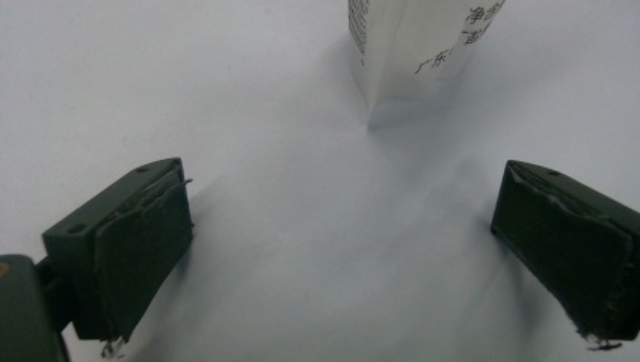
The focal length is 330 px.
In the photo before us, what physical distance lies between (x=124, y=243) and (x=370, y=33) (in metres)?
0.08

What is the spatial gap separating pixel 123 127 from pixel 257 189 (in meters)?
0.05

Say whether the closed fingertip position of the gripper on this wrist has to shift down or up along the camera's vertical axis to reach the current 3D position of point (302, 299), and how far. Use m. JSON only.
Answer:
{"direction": "down", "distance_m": 0.030}

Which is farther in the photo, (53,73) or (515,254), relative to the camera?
(53,73)

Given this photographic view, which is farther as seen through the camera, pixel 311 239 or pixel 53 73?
pixel 53 73

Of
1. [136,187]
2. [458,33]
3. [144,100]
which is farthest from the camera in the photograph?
[144,100]

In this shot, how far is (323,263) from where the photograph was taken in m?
0.09

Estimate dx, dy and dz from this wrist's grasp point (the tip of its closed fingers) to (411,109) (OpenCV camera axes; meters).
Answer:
(0.022, -0.027, 0.003)

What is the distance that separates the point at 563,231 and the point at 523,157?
52 mm

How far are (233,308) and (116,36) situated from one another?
112 millimetres

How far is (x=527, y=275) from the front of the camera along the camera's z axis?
9.3 centimetres

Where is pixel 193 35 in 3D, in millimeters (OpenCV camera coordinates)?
(-49, -57, 127)

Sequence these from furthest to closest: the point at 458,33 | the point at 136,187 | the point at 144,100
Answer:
the point at 144,100
the point at 458,33
the point at 136,187

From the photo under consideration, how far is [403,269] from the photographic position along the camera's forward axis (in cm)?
9.3

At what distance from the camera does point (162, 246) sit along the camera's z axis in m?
0.07

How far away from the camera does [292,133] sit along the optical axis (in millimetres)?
110

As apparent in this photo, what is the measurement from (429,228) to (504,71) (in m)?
0.07

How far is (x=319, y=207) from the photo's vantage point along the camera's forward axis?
9.9cm

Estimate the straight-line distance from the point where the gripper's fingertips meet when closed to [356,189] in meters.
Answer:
0.01

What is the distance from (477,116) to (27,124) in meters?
0.15

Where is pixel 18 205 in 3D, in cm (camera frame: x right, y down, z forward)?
(-9.0, 0.7, 9.7)

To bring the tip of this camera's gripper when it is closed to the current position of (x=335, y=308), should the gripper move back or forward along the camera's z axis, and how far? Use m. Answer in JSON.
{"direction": "back", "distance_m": 0.024}

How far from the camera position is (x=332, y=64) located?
0.12 meters

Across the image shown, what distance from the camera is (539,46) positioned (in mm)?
129

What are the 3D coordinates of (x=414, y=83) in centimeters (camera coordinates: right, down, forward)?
(3.1, -3.2, 10.7)

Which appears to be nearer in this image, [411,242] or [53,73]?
[411,242]

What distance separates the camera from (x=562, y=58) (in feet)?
0.41
